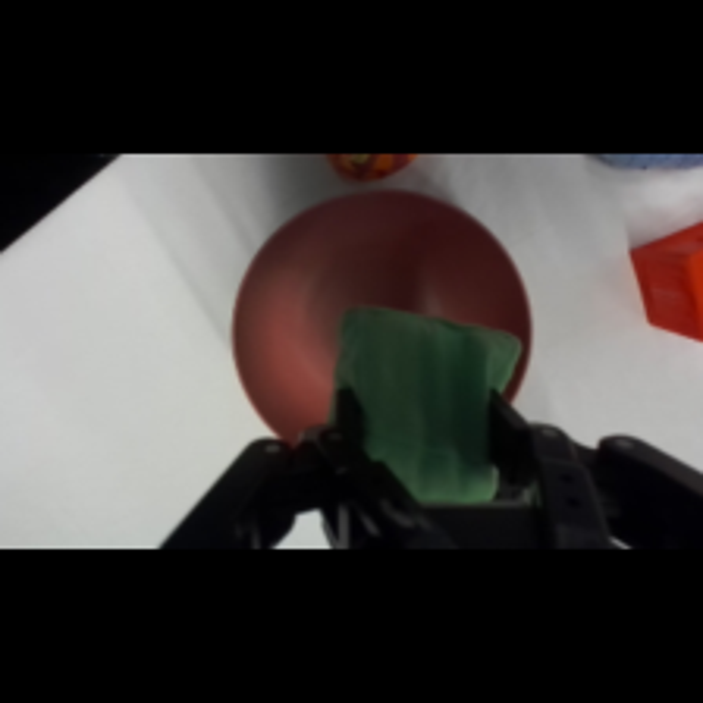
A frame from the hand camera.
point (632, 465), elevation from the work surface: 18.2 cm
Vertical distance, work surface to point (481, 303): 2.5 cm
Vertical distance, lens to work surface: 27.9 cm
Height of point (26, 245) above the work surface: 0.0 cm
